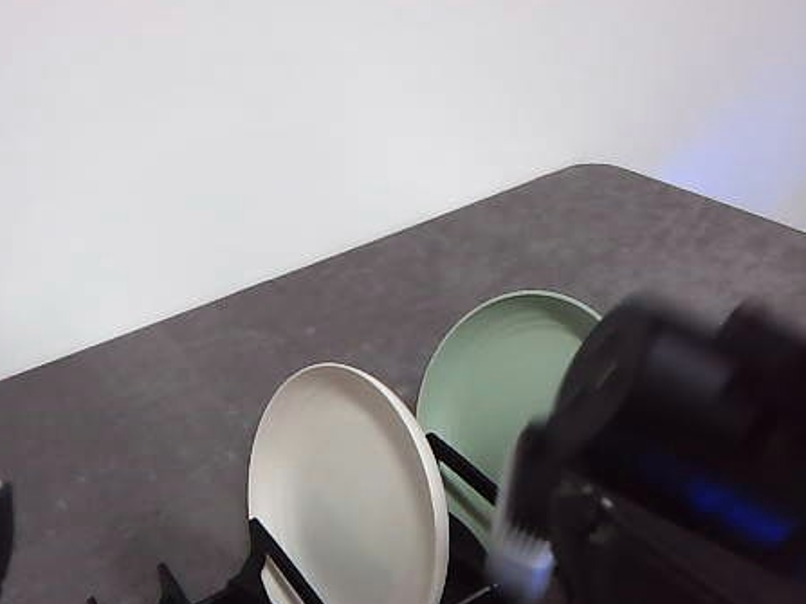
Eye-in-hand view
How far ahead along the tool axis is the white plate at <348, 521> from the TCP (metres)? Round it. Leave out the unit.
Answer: 0.36
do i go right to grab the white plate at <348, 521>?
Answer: Yes.
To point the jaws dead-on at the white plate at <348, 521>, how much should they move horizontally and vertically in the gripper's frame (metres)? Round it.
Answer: right: 0.04, then down: 0.24
